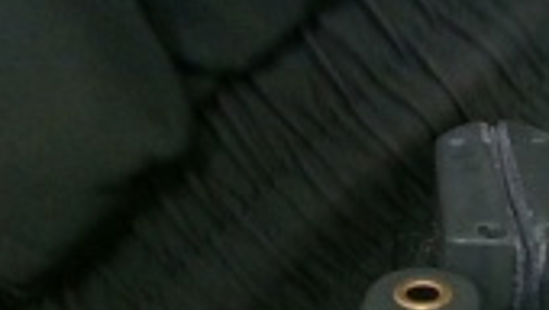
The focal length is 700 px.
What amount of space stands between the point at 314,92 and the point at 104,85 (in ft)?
0.093

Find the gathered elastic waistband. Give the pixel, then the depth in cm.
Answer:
(269,156), 10.4 cm

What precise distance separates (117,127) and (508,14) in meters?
0.057

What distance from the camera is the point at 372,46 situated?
0.102m

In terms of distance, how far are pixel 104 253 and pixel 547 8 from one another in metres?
0.074

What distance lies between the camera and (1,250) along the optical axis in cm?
10.7

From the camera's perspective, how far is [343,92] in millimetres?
102

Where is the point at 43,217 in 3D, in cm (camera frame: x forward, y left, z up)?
(10.6, 3.1, -0.9)

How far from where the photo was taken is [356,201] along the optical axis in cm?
10.0

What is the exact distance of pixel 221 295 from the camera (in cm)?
10.4

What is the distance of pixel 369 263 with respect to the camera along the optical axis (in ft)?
0.332

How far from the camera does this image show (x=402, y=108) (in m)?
0.099

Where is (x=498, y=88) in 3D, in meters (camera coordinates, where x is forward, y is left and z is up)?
(0.097, -0.032, 0.010)

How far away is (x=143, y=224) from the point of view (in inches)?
4.26
